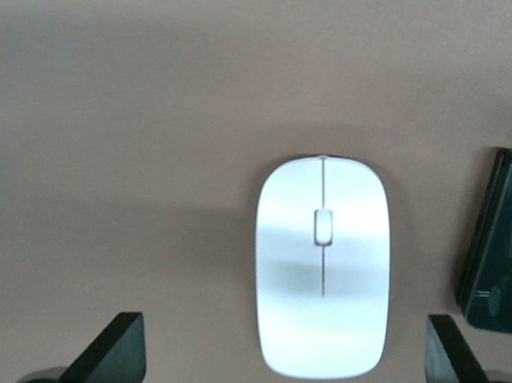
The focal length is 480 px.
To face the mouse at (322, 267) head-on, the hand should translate 1.3 centimeters to the right and 1.5 centimeters up.
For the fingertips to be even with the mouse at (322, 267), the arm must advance 3.5 centimeters.
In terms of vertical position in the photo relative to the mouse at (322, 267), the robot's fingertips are further down.
